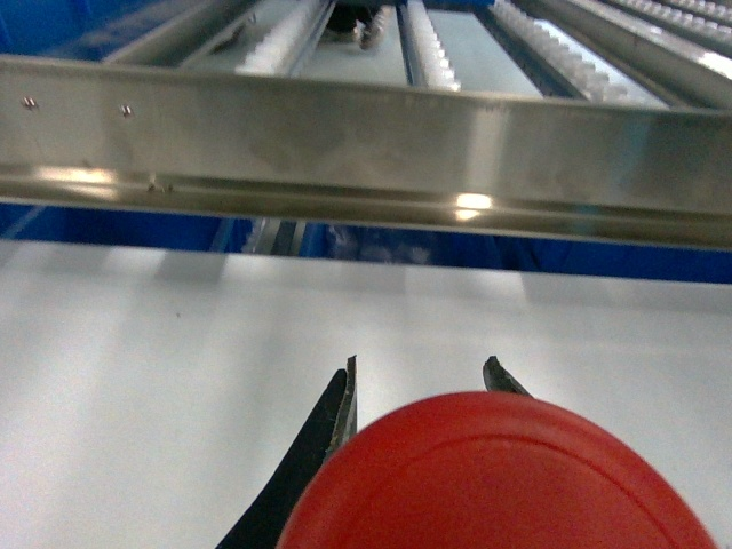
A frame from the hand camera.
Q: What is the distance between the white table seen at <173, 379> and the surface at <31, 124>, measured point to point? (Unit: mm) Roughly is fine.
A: 187
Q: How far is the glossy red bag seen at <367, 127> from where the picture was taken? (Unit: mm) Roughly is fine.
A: not visible
